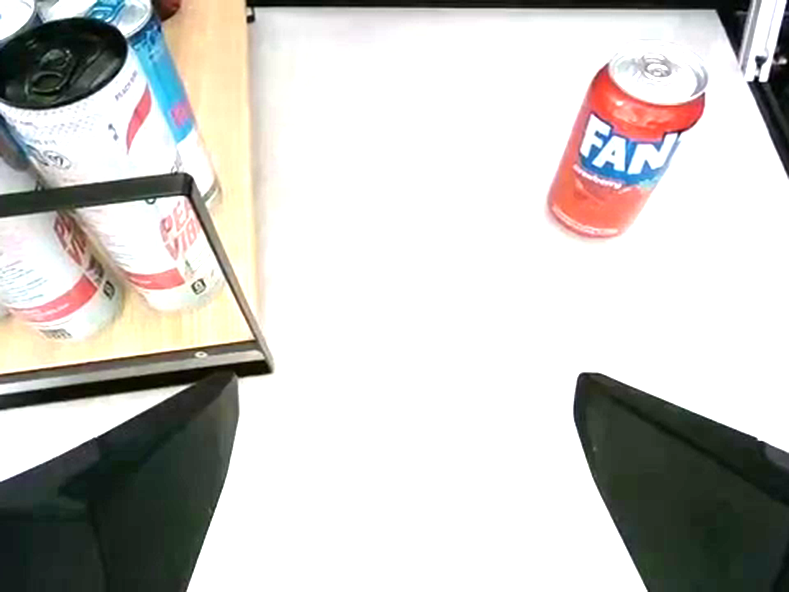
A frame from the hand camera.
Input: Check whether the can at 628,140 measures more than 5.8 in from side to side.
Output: No.
